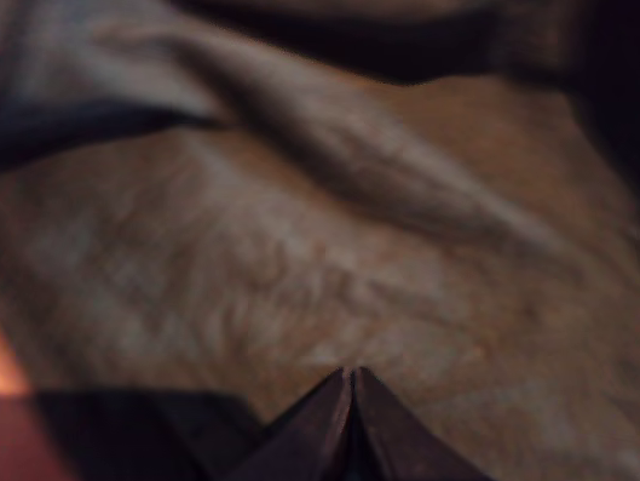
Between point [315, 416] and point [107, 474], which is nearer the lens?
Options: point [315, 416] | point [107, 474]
point [315, 416]
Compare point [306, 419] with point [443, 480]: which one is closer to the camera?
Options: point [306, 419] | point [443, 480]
point [443, 480]
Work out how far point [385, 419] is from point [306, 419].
15 millimetres
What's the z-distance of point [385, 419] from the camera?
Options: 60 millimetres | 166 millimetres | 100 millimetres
100 millimetres
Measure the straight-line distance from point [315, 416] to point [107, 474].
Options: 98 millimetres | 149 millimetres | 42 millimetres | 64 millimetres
64 millimetres
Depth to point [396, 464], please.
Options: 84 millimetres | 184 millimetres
84 millimetres
